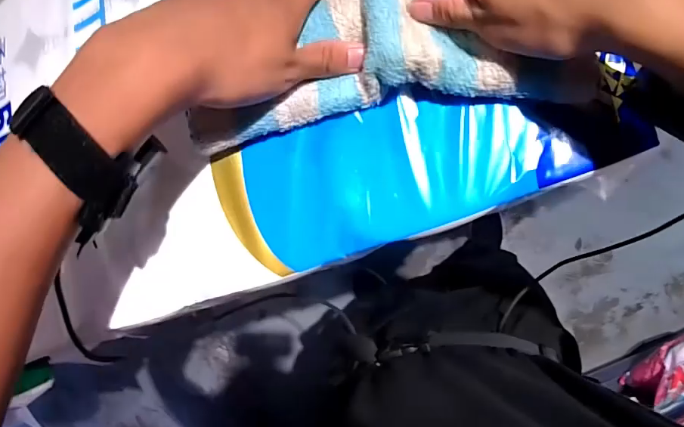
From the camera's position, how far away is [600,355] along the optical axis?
4.202 feet

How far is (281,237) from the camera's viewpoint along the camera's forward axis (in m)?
0.283

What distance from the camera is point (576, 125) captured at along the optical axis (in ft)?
0.837

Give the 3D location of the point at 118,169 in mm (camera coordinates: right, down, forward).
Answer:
(-101, -19, 192)

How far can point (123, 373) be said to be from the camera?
5.218ft

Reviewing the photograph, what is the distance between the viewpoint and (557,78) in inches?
9.23

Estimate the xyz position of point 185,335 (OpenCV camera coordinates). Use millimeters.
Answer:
(-544, 414, 1500)

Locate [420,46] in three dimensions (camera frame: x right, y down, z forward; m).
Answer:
(0.040, -0.089, 0.233)

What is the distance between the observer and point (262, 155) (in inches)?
11.19

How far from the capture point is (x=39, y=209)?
151 mm

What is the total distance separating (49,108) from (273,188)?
0.149 m

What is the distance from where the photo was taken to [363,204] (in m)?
0.276

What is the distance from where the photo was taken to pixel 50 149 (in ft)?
0.555
